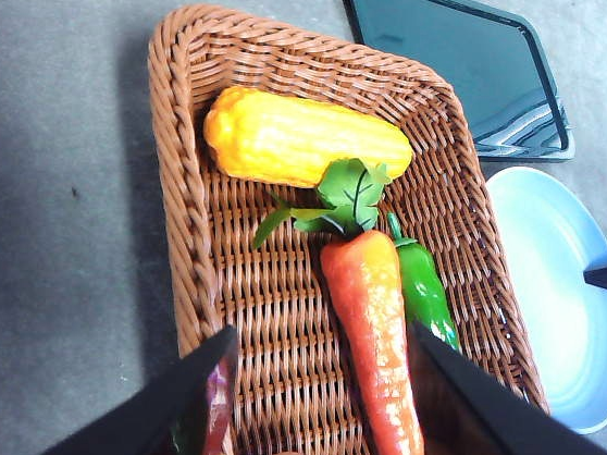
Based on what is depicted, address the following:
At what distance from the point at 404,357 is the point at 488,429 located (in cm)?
18.3

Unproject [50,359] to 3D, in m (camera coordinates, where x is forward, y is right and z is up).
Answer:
(0.209, -0.103, -0.054)

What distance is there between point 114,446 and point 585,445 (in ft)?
0.23

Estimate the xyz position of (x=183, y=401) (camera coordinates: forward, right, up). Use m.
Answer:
(0.089, -0.021, -0.030)

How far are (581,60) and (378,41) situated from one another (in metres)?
0.36

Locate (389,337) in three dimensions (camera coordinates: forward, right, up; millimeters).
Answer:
(252, 44, -56)

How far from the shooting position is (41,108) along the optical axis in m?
0.24

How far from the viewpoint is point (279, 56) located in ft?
0.83

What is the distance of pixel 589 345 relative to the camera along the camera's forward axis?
1.348 feet

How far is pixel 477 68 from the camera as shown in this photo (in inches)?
17.84

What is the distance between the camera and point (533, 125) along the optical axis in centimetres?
47.7

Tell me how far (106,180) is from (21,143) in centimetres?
3.8

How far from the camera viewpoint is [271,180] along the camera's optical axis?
0.819ft

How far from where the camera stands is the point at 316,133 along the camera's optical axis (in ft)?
0.80

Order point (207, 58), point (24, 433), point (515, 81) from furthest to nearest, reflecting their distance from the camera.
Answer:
1. point (515, 81)
2. point (207, 58)
3. point (24, 433)

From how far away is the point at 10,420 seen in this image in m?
0.20

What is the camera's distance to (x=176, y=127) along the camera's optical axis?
0.645 ft

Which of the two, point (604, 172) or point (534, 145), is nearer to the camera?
point (534, 145)

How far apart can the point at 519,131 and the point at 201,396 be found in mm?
444

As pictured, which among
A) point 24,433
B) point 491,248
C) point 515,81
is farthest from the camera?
point 515,81

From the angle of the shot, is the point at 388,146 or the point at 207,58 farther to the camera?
the point at 388,146

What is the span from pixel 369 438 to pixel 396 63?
0.694 feet

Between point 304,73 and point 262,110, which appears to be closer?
point 262,110
